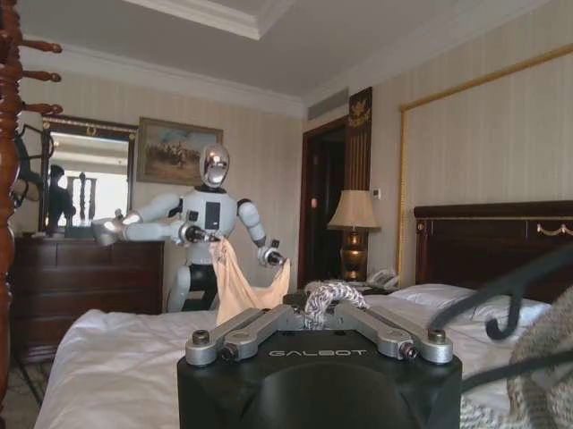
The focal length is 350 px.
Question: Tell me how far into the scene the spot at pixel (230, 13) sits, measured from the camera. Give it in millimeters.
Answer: The depth is 2656 millimeters.

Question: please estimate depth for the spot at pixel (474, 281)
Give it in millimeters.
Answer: Approximately 2121 millimeters.

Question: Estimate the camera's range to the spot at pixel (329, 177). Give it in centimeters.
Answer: The spot at pixel (329, 177) sits about 405.0 centimeters away.

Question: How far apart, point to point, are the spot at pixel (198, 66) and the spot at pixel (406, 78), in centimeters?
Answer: Around 190.4 centimeters, point to point.

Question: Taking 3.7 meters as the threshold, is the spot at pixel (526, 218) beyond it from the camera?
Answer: Nope.

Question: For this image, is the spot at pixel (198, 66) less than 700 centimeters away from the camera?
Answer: Yep.

